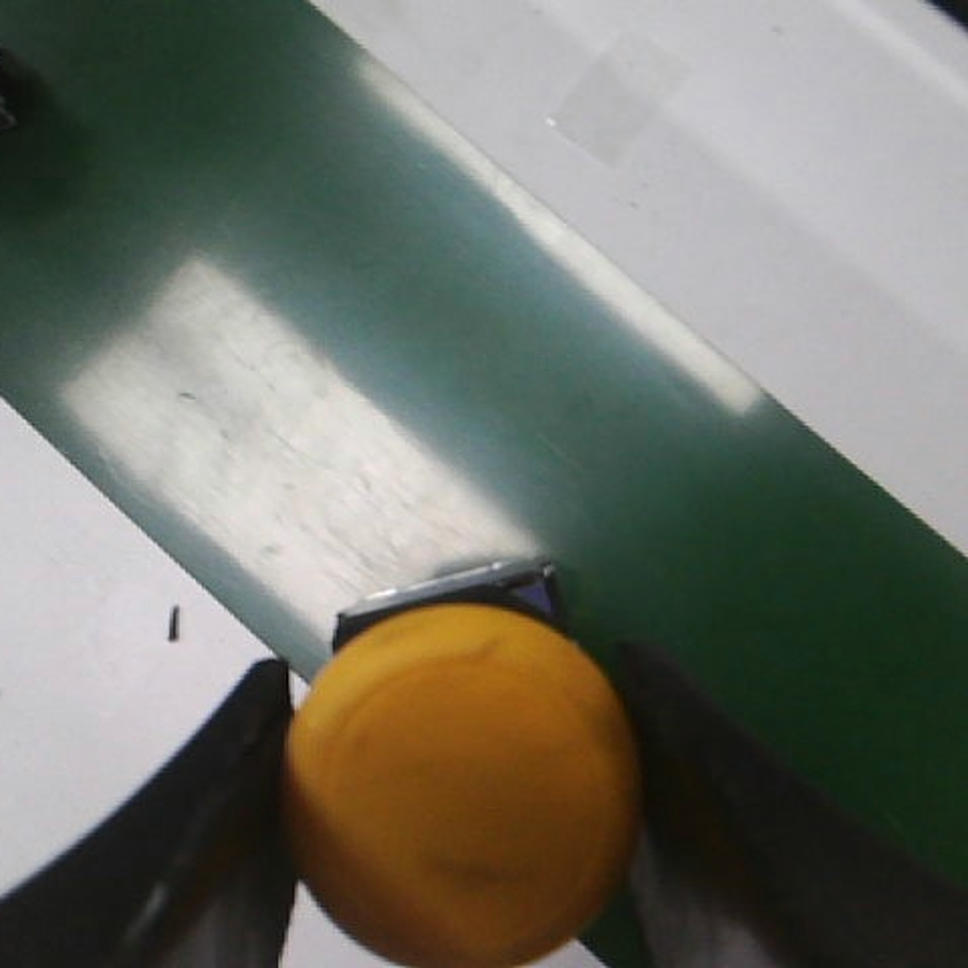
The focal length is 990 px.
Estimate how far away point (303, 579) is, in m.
0.281
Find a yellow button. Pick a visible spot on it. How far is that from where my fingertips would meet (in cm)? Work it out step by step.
Where the fingertips would meet: pixel (472, 733), depth ≈ 11.7 cm
Yellow button: pixel (464, 797), depth ≈ 9.2 cm
Forward = object depth - fingertip depth = 9.2 - 11.7 = -2.5 cm
Right of the fingertips ≈ -0.1 cm
Down from the fingertips ≈ -0.1 cm
Distance = √(forward² + right² + down²) = √((-2.5)² + (-0.1)² + (-0.1)²) = 2.5 cm
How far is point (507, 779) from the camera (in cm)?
9.2
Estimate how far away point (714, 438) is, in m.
0.276
